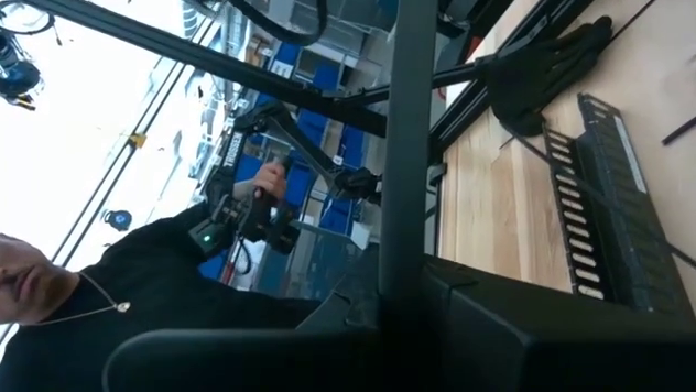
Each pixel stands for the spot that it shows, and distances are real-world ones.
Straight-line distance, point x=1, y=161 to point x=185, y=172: 1.3 m.
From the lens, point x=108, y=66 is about 2.9 m away.
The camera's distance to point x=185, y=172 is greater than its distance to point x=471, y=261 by 3.0 m.
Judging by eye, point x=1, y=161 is 2.4 m from the camera.
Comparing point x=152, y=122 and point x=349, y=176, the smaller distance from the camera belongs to point x=349, y=176.
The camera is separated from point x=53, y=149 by 2.7 m.
